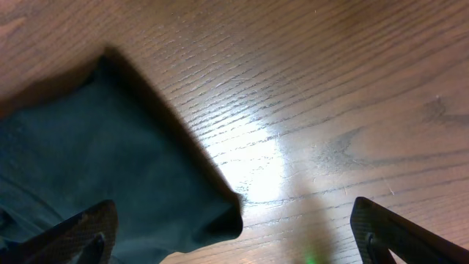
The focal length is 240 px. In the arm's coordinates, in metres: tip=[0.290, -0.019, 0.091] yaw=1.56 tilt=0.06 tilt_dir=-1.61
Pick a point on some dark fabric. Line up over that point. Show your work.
Dark fabric: pixel (89, 152)
Spot straight below the gripper: (240, 120)
Error right in the image ~ -0.135 m
Error up in the image ~ -0.034 m
Image right, in the arm's axes = (cos(yaw), sin(yaw)) = (cos(1.56), sin(1.56)) = (0.011, 1.000)
Image up, in the arm's axes = (-sin(yaw), cos(yaw)) = (-1.000, 0.011)
Move = error right * image right + error up * image up = -0.135 * (0.011, 1.000) + (-0.034) * (-1.000, 0.011) = (0.033, -0.135) m
New position = tip + move = (0.290, -0.019) + (0.033, -0.135) = (0.323, -0.154) m
Length of the move = sqrt(0.033**2 + (-0.135)**2) = 0.139 m
Lined up before the move (within 0.02 m)? 0.139 >= 0.02, so no
